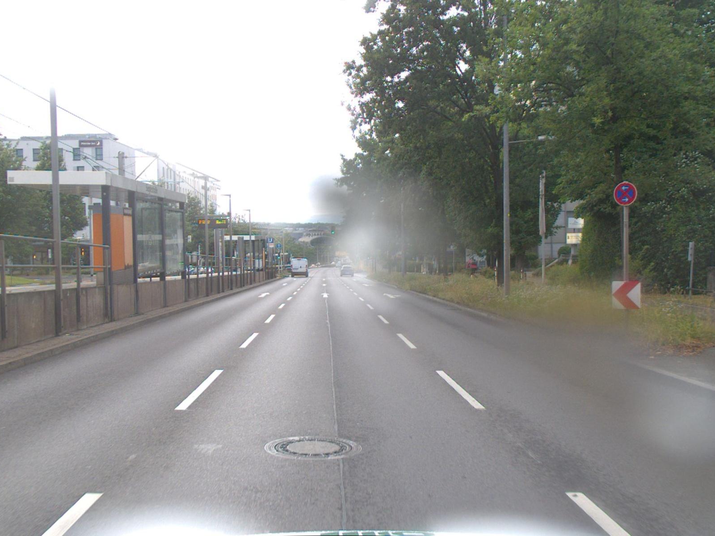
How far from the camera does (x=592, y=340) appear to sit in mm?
14038

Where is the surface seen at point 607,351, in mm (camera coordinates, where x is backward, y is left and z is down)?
(-13026, -4460, 1416)

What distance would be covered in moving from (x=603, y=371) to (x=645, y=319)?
5.68m

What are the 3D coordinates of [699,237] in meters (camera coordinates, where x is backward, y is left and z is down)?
(-26.08, -12.22, -1.03)

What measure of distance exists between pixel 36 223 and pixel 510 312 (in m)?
61.8

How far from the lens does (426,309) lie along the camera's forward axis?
25.2 meters

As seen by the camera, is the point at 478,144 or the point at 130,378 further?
the point at 478,144

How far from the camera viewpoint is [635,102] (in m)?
15.4

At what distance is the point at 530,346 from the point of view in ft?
46.1

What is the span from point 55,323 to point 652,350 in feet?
36.1

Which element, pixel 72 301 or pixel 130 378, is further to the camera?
pixel 72 301

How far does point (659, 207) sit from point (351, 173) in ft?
110

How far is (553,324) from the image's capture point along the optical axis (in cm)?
1669

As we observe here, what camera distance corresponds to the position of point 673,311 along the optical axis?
15309 millimetres

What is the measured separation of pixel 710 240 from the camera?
26.2 metres

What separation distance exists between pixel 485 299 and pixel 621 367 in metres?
12.7

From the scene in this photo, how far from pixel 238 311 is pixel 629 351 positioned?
45.2ft

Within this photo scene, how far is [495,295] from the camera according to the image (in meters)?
24.7

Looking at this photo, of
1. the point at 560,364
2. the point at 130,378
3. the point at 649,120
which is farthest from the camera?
the point at 649,120

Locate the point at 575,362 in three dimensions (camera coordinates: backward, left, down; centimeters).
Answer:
(-1183, -355, 146)

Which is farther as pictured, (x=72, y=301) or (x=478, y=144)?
(x=478, y=144)

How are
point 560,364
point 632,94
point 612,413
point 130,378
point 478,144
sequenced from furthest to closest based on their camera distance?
point 478,144 → point 632,94 → point 560,364 → point 130,378 → point 612,413

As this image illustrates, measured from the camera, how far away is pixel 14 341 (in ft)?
38.8
